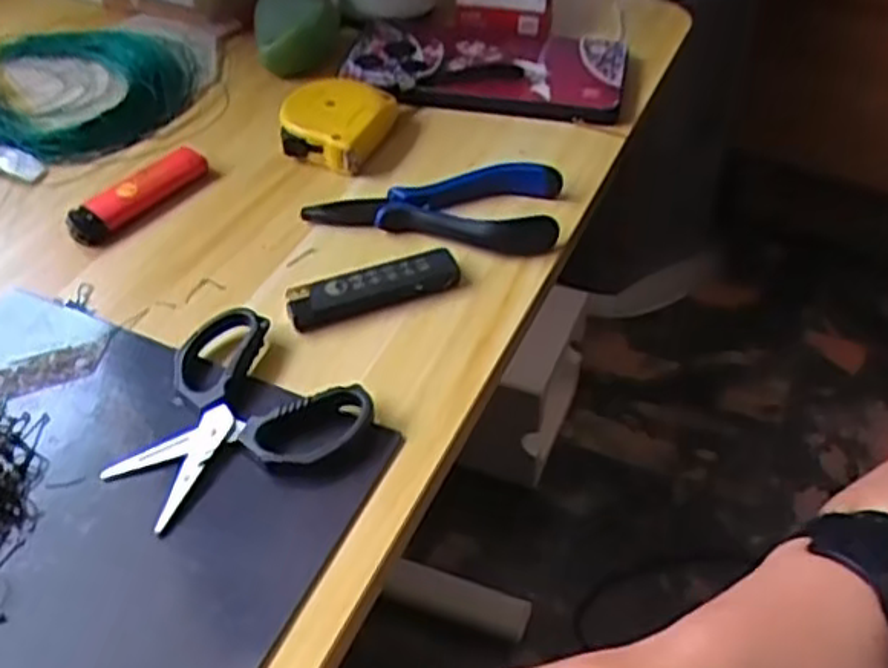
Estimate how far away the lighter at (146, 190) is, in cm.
43.0
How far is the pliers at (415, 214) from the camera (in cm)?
42.2
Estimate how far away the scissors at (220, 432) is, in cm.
33.2
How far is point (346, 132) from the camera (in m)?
0.454
